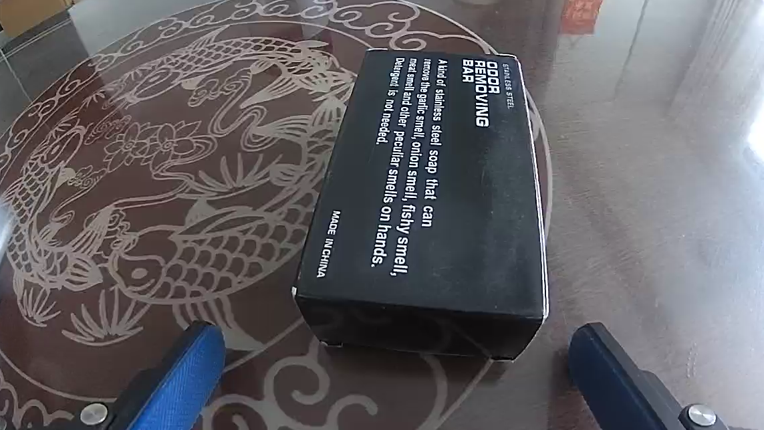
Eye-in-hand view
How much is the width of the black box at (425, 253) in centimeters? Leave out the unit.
5.6

